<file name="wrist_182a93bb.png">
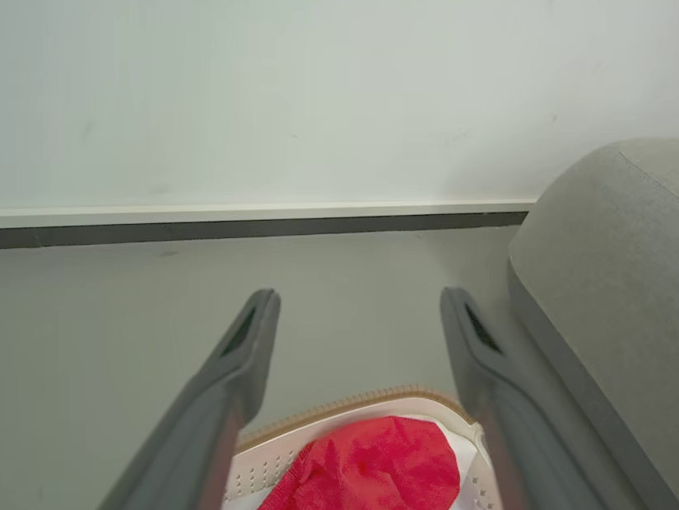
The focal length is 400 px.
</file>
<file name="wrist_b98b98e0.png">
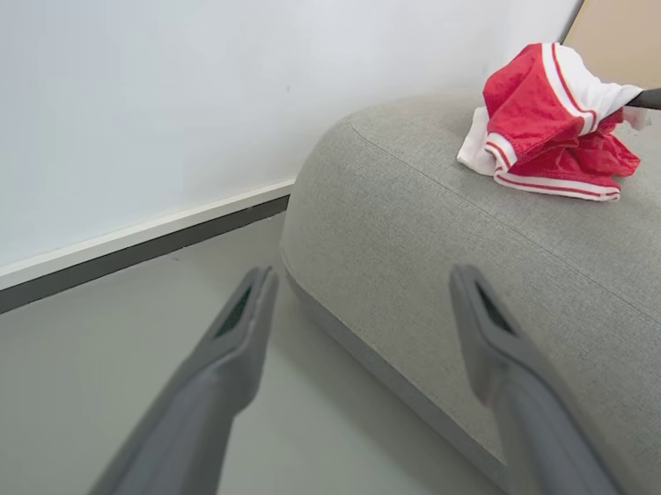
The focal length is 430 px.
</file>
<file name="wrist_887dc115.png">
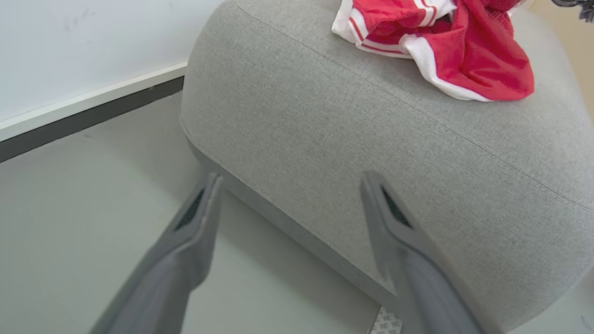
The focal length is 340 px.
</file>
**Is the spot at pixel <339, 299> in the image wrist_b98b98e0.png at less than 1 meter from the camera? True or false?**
true

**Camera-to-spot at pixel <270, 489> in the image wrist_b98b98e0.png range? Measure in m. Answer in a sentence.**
The spot at pixel <270, 489> in the image wrist_b98b98e0.png sits about 0.476 meters away.

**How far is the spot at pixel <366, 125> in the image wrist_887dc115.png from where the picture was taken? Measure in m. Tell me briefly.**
Roughly 0.377 meters from the viewpoint.

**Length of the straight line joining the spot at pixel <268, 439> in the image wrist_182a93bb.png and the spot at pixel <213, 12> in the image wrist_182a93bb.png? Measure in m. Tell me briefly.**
approx 0.474 meters

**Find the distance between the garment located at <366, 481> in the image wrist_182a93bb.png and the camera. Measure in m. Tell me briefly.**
Estimated at 0.332 meters.

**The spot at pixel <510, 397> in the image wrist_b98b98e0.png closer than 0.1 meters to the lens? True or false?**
true

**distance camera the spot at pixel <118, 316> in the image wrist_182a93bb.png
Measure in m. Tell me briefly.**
Depth: 0.563 meters.

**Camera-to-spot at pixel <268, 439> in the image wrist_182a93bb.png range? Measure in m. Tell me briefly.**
Roughly 0.337 meters.

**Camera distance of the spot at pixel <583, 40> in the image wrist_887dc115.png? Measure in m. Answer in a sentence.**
I'd say 1.307 meters.

